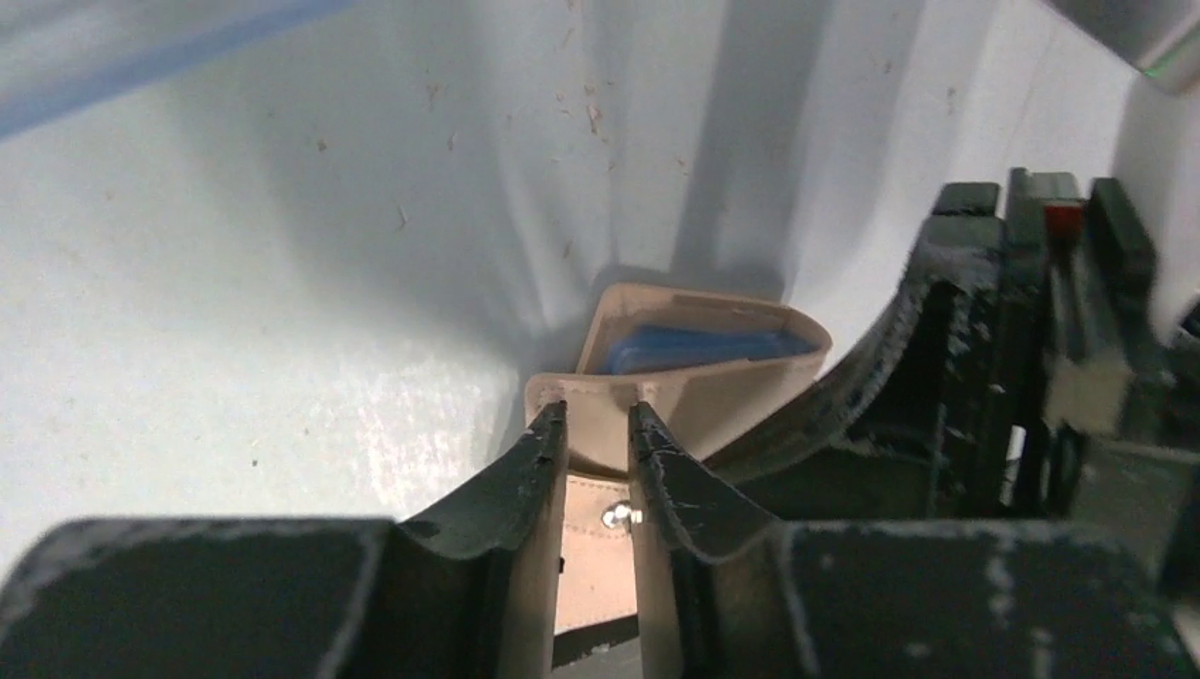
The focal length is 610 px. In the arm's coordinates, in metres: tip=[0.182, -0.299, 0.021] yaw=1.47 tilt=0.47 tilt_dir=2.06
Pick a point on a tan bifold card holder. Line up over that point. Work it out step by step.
Tan bifold card holder: at (713, 399)
Where the gripper would land: (591, 407)
Error right in the image ≈ 0.034 m
Error up in the image ≈ -0.007 m
Image right, in the arm's axes = (cos(yaw), sin(yaw)) = (cos(1.47), sin(1.47)) = (0.101, 0.995)
Image up, in the arm's axes = (-sin(yaw), cos(yaw)) = (-0.995, 0.101)
Move = error right * image right + error up * image up = 0.034 * (0.101, 0.995) + (-0.007) * (-0.995, 0.101) = (0.010, 0.033) m
Target = tip + move = (0.182, -0.299) + (0.010, 0.033) = (0.192, -0.266) m
Distance to move = sqrt(0.010^2 + 0.033^2) = 0.034 m
Lined up to begin with (within 0.02 m)? 0.034 >= 0.02, so no
